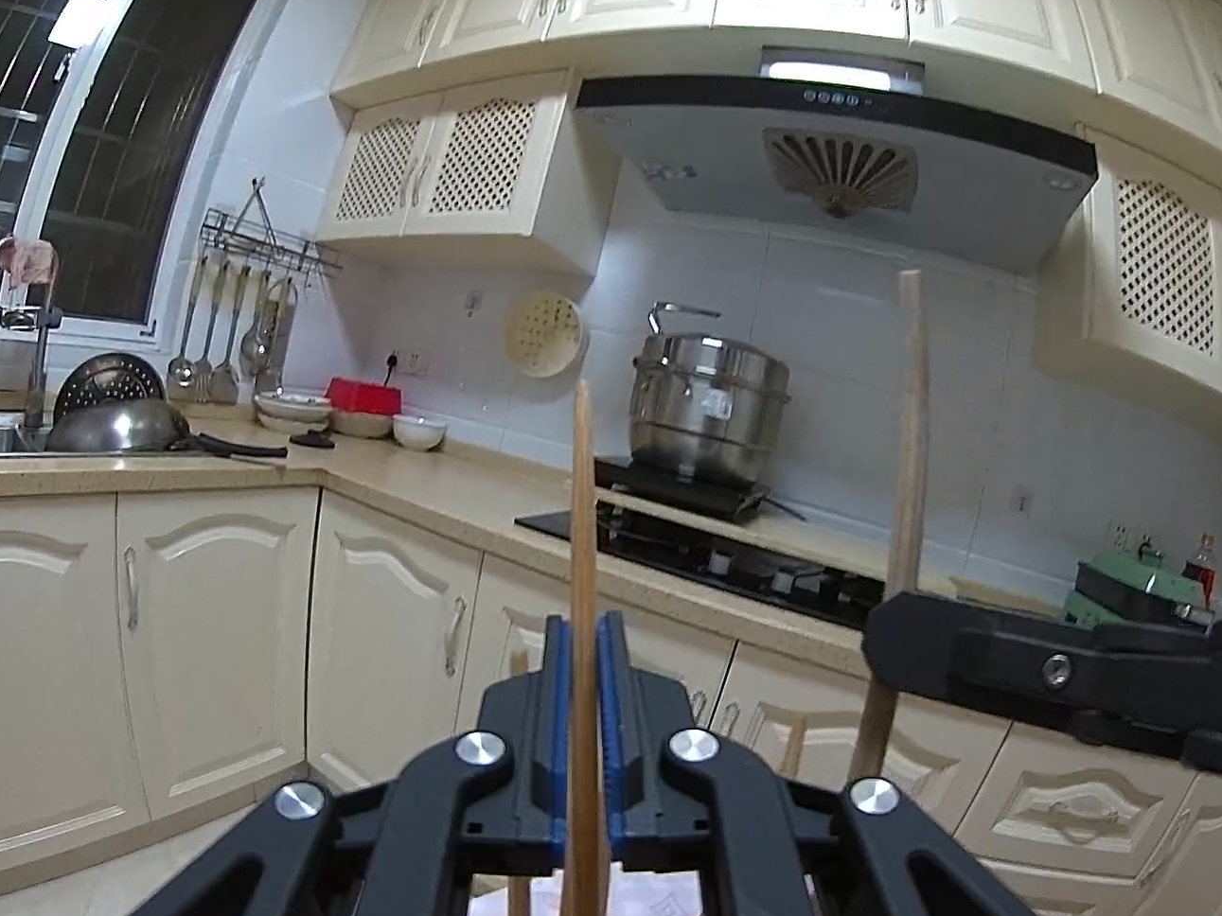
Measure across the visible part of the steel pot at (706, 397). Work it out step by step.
Physical size ≈ 26.6 cm
Edges: (635, 376), (780, 418)
Size in the image = √((780 - 635)² + (418 - 376)²) = 151 px
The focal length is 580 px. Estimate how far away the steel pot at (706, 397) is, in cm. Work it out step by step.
Distance from the camera = focal length · physical size / size in the image = 580 · 26.6 / 151 = 102.2 cm
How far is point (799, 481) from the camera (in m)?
1.22
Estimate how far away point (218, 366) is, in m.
1.30
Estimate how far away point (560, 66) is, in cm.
106.7
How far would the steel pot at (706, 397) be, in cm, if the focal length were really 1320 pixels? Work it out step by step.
Distance from the camera = focal length · physical size / size in the image = 1320 · 26.6 / 151 = 232.5 cm
